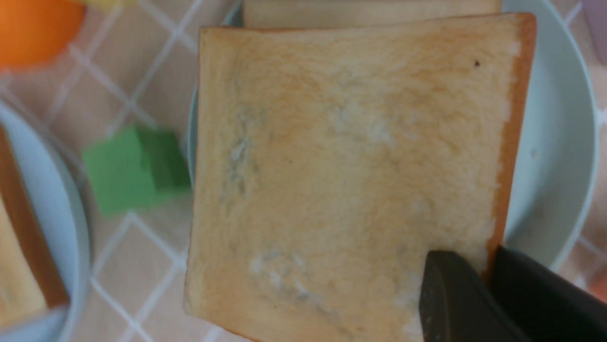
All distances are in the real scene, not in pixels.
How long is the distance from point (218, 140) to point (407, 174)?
70 mm

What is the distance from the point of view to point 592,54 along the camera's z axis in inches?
8.03

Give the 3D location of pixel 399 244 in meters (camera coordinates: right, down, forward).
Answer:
(0.027, 0.020, 0.124)

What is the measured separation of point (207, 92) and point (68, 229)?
0.15 metres

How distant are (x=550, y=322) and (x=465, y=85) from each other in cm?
6.1

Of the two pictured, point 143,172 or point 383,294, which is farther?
point 143,172

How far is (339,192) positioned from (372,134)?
2.1 cm

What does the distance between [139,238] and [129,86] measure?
8.7 cm

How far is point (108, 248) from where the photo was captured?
0.25 metres

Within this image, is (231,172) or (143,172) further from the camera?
(143,172)

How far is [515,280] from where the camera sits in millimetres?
103

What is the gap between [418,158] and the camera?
121 mm

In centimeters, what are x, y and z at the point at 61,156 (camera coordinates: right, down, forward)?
(-14.5, -1.2, 25.5)

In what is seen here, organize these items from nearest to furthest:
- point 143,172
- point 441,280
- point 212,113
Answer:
1. point 441,280
2. point 212,113
3. point 143,172

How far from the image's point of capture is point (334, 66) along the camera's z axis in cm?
13.4

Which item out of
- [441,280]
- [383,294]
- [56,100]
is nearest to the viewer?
[441,280]

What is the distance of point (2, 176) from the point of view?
0.797ft

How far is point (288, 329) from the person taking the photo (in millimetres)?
142

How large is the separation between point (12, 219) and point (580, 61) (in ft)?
0.98

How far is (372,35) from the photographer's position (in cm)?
12.8

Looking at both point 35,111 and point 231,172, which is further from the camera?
point 35,111

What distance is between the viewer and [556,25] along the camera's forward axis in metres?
0.19

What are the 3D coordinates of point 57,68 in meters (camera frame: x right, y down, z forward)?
(-0.149, -0.064, 0.257)
